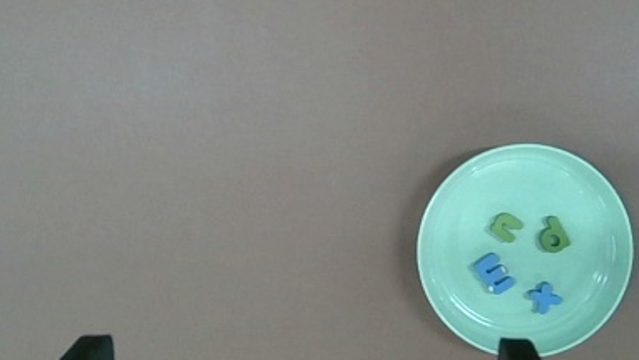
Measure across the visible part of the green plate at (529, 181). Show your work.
Real span ≈ 19.9 cm
Edge pixels: (417, 245), (633, 252)
Span in pixels = √((633 - 417)² + (252 - 245)²) = 216 px
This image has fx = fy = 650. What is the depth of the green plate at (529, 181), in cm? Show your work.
Distance from the camera = focal length × real span / span in pixels = 650 × 19.9 / 216 = 59.9 cm
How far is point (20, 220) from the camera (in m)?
0.63
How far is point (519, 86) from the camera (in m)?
0.62
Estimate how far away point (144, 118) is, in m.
0.63
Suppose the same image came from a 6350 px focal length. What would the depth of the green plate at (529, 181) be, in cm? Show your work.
Distance from the camera = focal length × real span / span in pixels = 6350 × 19.9 / 216 = 585.0 cm
